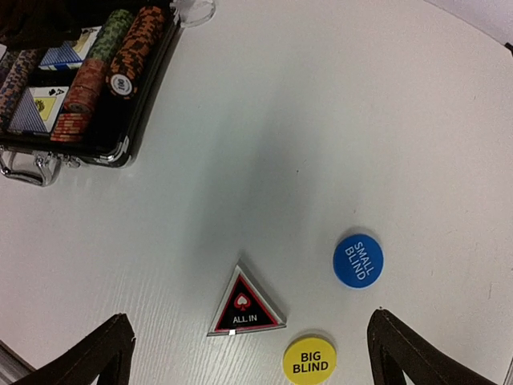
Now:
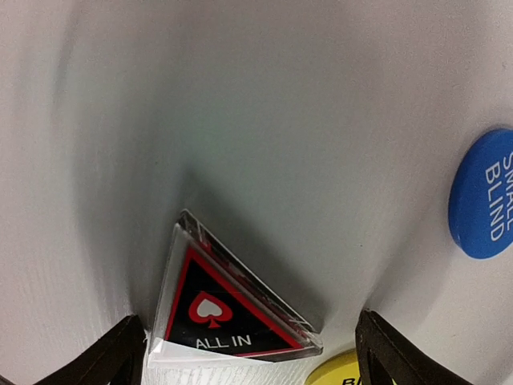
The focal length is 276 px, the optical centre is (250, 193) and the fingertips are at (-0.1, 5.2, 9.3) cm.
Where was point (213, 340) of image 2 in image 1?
[241, 317]
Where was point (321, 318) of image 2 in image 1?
[287, 313]
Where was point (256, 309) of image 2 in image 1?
[261, 302]
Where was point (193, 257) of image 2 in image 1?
[240, 278]
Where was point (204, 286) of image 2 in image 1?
[242, 291]
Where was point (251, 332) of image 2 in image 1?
[257, 313]
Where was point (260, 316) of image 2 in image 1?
[262, 306]
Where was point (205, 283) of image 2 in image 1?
[242, 289]
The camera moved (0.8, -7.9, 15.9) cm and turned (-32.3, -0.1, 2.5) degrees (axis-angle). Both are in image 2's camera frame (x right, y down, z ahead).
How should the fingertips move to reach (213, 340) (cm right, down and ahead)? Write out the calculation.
Match in image 1: (241, 317)
Lens distortion: large, but it mostly cancels out here
With the camera's turn undone = (241, 317) rotated by (32.3, 0.1, -2.5) degrees = (244, 154)
Parallax in y = 154 − 340 = -186 px
Pixels from centre = 154 − 193 = -39 px
Depth = (focal length × move down − pixels from centre × move ahead) ÷ parallax = (276 × (-7.9) − (-39) × 15.9) ÷ (-186) = (-2180.4 − (-620.1)) ÷ (-186) = -1560.3 ÷ (-186) = 8.4 cm
Right of the camera ≈ -1.3 cm
Down from the camera ≈ 5.0 cm
From the fingertips = (right, down, depth) − fingertips = (-1.3, 5.0, 8.4) − (-0.1, 5.2, 9.3) = (-1.2, -0.2, -0.9) cm
Between the fingers? yes
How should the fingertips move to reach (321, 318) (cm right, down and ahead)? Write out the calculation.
Match in image 1: (287, 313)
Lens distortion: large, but it mostly cancels out here
With the camera's turn undone = (287, 313) rotated by (32.3, 0.1, -2.5) degrees = (286, 149)
Parallax in y = 149 − 318 = -169 px
Pixels from centre = 149 − 193 = -44 px
Depth = (focal length × move down − pixels from centre × move ahead) ÷ parallax = (276 × (-7.9) − (-44) × 15.9) ÷ (-169) = (-2180.4 − (-699.6)) ÷ (-169) = -1480.8 ÷ (-169) = 8.8 cm
Right of the camera ≈ 2.5 cm
Down from the camera ≈ 4.4 cm
From the fingertips = (right, down, depth) − fingertips = (2.5, 4.4, 8.8) − (-0.1, 5.2, 9.3) = (2.6, -0.8, -0.5) cm
Between the fingers? maybe
